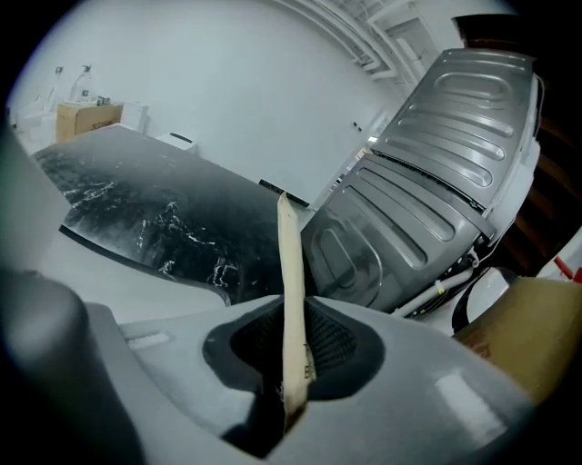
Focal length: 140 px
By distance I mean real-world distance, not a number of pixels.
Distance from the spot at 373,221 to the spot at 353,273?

18.2cm

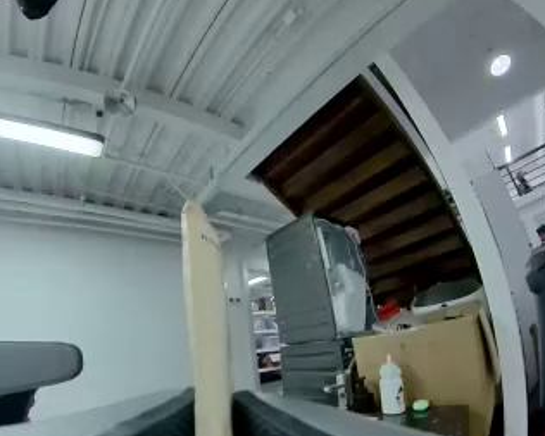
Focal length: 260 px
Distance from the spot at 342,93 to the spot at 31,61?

225.9cm

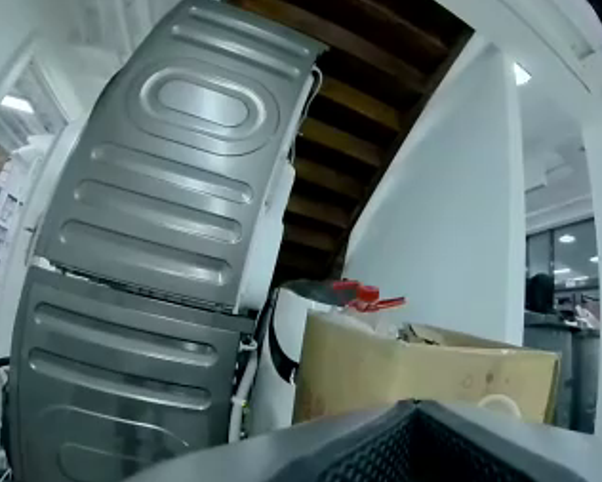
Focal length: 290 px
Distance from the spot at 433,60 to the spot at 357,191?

104.6cm

